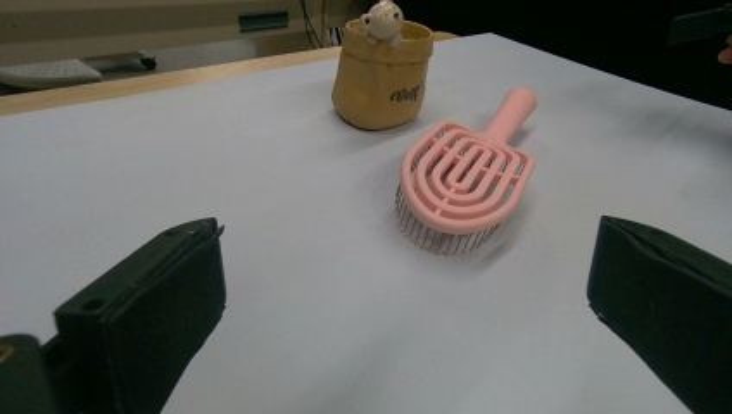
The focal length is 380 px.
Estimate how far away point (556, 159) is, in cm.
32.8
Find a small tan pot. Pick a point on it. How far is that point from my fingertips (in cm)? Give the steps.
Where the fingertips would meet: at (400, 228), depth ~ 11.2 cm
Small tan pot: at (377, 95), depth ~ 30.8 cm
Ahead = object depth - fingertip depth = 30.8 - 11.2 = 19.6 cm
Right of the fingertips ~ 0.0 cm
Down from the fingertips ~ -9.8 cm
Distance = sqrt(ahead**2 + right**2 + down**2) = sqrt(19.6**2 + 0.0**2 + (-9.8)**2) = 21.9 cm
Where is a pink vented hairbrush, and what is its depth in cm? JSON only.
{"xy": [466, 175], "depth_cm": 23.3}
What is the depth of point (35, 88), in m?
1.480
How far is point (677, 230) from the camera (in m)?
0.264
